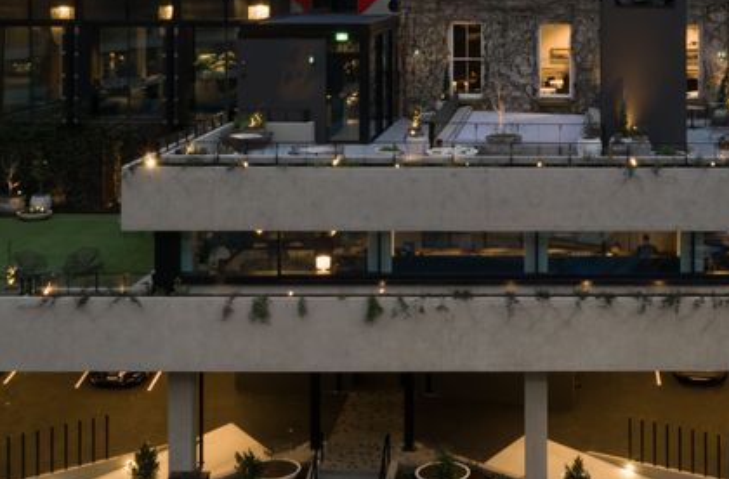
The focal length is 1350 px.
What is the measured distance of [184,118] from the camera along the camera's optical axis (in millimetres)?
49501

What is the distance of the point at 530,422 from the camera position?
31426 millimetres

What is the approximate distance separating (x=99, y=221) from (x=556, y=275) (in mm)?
18085

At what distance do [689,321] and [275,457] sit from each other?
1106 cm

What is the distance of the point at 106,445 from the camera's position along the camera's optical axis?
35925 mm

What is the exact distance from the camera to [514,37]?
149 ft

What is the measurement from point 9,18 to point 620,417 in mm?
26230

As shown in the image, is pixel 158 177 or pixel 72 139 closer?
pixel 158 177

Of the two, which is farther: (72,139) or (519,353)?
(72,139)

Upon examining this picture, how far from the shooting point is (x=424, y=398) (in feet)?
126

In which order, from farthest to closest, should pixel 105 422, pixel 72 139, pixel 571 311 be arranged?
1. pixel 72 139
2. pixel 105 422
3. pixel 571 311

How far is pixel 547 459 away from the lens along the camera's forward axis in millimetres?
32781

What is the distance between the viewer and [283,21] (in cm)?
3846

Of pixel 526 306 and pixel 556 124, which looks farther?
pixel 556 124

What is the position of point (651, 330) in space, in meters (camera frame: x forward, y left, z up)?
(30.48, -6.53, -2.08)

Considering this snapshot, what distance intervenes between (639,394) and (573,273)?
298 inches

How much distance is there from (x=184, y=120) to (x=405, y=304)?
20823 mm

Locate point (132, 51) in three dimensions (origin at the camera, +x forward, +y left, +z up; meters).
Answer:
(49.38, 8.29, 6.78)

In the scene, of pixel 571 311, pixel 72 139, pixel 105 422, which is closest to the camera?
pixel 571 311

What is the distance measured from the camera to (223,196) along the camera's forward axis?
31678 millimetres

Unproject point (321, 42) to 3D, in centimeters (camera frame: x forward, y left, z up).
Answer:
(3689, 115, 536)

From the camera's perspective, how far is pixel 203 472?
31.5 m

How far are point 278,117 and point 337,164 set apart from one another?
20.3 ft
